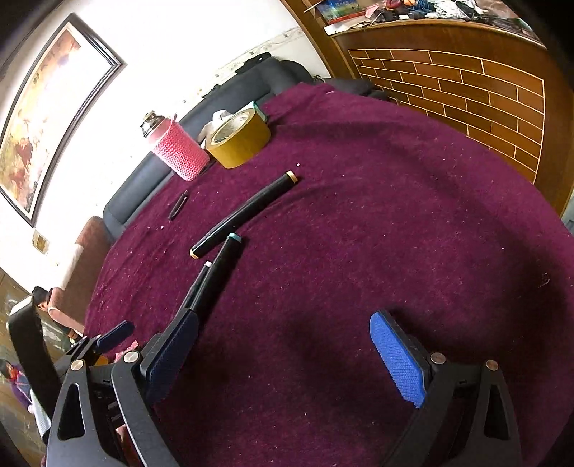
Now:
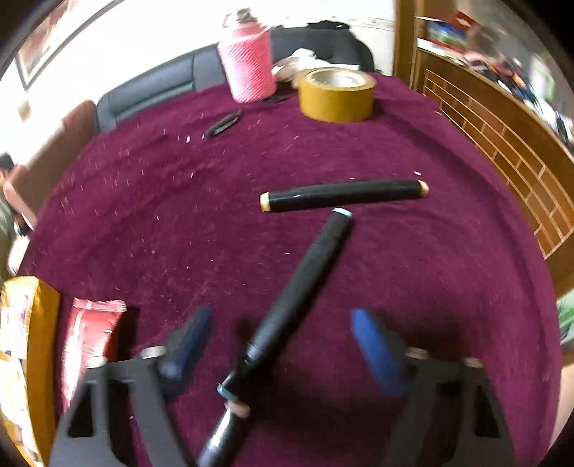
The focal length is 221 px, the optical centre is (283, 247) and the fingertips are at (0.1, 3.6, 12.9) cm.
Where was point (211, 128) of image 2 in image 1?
[171, 212]
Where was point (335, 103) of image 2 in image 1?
[235, 148]
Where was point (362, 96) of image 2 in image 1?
[251, 129]
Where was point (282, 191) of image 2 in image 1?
[200, 239]
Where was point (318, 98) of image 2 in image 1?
[224, 152]
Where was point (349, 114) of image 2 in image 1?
[248, 150]
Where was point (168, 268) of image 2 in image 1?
[157, 314]
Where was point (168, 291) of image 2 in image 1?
[158, 327]
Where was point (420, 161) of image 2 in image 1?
[303, 152]
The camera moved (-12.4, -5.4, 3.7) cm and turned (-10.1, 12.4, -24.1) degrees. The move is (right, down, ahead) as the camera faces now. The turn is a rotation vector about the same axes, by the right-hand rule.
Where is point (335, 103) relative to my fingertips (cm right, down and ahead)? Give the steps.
Same point in image 1: (235, 148)
Lens distortion: too large to triangulate
Estimated depth ≈ 22.9 cm
Right of the camera ≈ 6.6 cm
Down from the camera ≈ -18.1 cm
From the fingertips = (right, down, depth) − fingertips = (6.6, -18.1, 22.9) − (0.1, 3.6, 12.9) = (6.5, -21.7, 10.0) cm
If I closed now, would that point be between the fingertips? no
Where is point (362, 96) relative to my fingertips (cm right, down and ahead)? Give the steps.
Same point in image 1: (251, 129)
Lens distortion: too large to triangulate
Estimated depth ≈ 22.3 cm
Right of the camera ≈ 10.2 cm
Down from the camera ≈ -19.5 cm
From the fingertips = (right, down, depth) − fingertips = (10.2, -19.5, 22.3) − (0.1, 3.6, 12.9) = (10.1, -23.1, 9.4) cm
If I closed now, would that point be between the fingertips? no
